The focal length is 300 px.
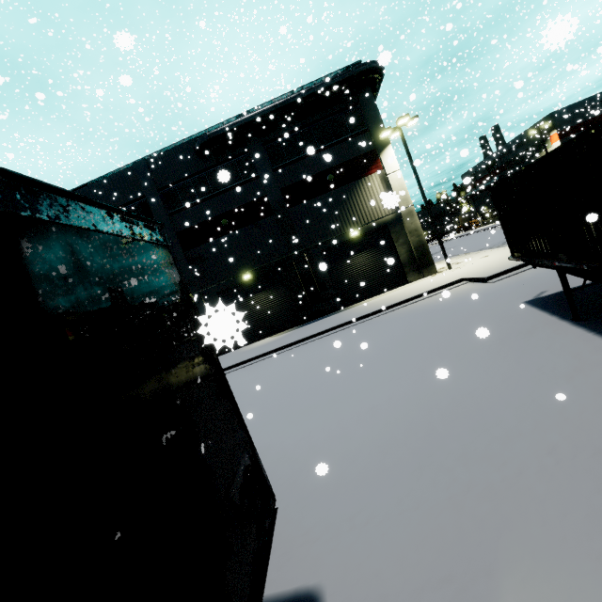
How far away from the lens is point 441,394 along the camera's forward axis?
5914 millimetres

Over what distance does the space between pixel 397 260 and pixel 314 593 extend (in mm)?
20163

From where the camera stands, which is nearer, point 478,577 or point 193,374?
point 193,374

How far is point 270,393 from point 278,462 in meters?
4.29

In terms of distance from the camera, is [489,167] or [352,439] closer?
[352,439]

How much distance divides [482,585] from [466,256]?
2436 cm

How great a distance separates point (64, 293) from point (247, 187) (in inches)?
836

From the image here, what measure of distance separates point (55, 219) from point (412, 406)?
20.0 ft

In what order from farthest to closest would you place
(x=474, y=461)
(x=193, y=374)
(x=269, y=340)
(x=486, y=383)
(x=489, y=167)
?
(x=489, y=167) > (x=269, y=340) > (x=486, y=383) > (x=474, y=461) > (x=193, y=374)

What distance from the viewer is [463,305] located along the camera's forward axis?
1148 centimetres

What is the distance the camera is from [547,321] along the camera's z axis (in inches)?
287

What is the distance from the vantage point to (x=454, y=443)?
4.47 metres

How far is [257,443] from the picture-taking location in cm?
691

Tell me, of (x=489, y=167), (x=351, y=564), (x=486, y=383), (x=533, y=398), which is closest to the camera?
(x=351, y=564)

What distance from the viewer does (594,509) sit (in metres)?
2.88

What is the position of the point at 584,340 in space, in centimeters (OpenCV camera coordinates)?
(552, 76, 586)

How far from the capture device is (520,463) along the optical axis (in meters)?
3.70

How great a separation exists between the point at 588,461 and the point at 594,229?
12.5 feet

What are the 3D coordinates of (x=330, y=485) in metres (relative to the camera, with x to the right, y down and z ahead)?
(0.45, 2.83, 4.61)

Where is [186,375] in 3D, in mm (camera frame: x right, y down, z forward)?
(-845, 553, 2227)

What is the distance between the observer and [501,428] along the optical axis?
4391mm

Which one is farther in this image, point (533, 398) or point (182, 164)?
point (182, 164)

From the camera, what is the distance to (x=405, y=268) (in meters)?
20.9
